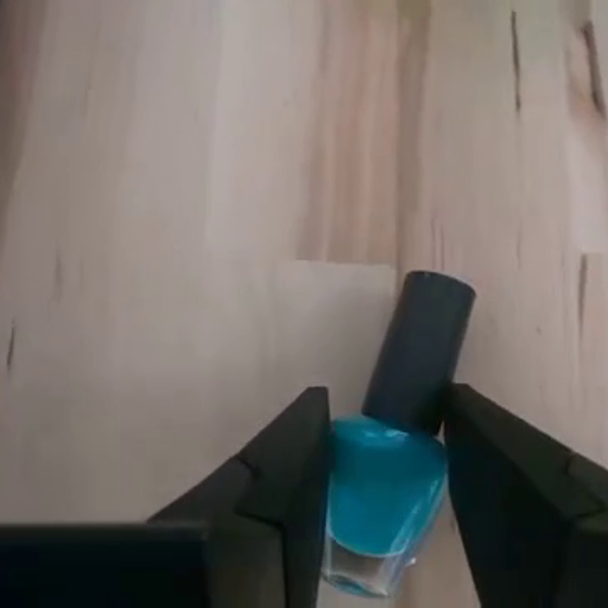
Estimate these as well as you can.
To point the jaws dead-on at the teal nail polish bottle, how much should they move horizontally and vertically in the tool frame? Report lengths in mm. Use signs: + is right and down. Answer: (-2, 4)
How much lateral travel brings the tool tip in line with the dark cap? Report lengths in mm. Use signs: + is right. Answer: 4
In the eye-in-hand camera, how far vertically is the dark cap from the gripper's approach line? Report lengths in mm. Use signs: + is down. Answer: -16
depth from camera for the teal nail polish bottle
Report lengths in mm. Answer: 90
